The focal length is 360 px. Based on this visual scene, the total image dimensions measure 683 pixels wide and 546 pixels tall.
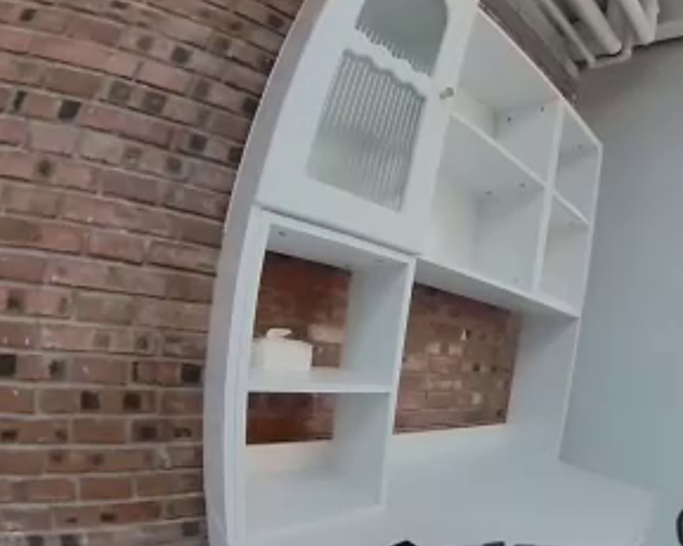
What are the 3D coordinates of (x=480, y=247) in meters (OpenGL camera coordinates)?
(0.408, 0.093, -1.048)

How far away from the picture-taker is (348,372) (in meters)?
0.754

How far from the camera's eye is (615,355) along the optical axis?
102.5 cm

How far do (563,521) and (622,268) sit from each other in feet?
3.398

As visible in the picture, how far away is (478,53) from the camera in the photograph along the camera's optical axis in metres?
0.908

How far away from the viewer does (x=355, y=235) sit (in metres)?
0.621

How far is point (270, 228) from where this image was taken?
0.601 meters

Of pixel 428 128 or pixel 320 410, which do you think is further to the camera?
pixel 320 410

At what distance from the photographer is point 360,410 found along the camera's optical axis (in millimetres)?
723

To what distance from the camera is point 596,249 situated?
48.09 inches

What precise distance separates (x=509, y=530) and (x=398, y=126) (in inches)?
31.48

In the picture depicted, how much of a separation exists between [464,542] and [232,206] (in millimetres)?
747

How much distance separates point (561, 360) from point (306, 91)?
1025 mm

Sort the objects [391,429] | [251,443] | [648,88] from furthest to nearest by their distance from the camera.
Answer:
1. [648,88]
2. [251,443]
3. [391,429]

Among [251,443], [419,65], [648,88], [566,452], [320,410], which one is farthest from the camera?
[648,88]

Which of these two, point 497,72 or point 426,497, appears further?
point 497,72

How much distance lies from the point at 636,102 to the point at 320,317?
1.635m

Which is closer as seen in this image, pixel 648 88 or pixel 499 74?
pixel 499 74

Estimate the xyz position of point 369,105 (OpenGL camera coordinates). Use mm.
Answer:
(34, 293, -646)

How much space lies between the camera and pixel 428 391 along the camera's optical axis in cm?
107.1

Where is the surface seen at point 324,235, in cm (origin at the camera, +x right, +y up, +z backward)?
(-2.6, 5.9, -60.7)

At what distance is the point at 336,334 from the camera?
3.103 feet

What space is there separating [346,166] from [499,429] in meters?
0.999
